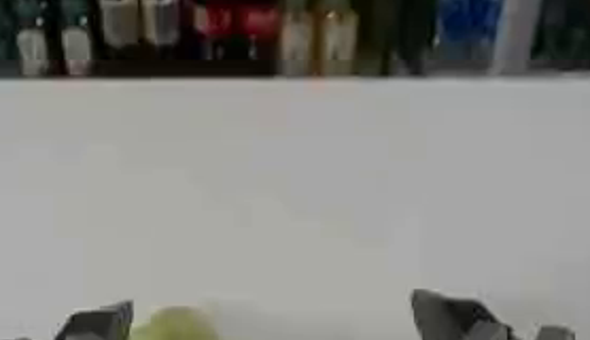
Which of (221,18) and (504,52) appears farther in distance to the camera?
(221,18)

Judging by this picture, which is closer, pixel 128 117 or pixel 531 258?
pixel 531 258

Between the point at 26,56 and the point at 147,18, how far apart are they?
223 millimetres

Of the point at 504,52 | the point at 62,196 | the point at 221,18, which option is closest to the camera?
the point at 62,196

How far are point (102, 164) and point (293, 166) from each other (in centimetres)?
9.0

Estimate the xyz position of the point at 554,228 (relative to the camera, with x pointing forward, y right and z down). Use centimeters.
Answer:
(30.0, 10.9, 2.4)

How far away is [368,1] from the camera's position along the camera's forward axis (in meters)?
1.143

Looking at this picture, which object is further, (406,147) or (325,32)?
(325,32)

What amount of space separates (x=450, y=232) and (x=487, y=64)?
970 millimetres

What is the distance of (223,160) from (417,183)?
0.091 meters

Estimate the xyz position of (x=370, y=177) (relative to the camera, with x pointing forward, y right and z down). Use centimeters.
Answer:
(32.7, 3.4, 0.3)

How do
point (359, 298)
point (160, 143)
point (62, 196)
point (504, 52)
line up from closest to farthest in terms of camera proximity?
point (359, 298)
point (62, 196)
point (160, 143)
point (504, 52)

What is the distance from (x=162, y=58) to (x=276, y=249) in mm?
925

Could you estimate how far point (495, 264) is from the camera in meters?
0.282

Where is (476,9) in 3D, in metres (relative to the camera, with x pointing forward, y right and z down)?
(1.147, 0.291, -0.259)

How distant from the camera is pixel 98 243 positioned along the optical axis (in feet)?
0.940

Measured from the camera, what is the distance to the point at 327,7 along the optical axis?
1.137 metres

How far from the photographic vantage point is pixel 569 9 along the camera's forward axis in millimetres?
1090

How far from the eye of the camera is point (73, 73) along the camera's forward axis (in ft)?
3.856

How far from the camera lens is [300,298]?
0.264 m

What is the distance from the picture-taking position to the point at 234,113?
370 mm

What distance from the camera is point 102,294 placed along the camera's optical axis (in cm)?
26.3

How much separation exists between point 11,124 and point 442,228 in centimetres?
22.1
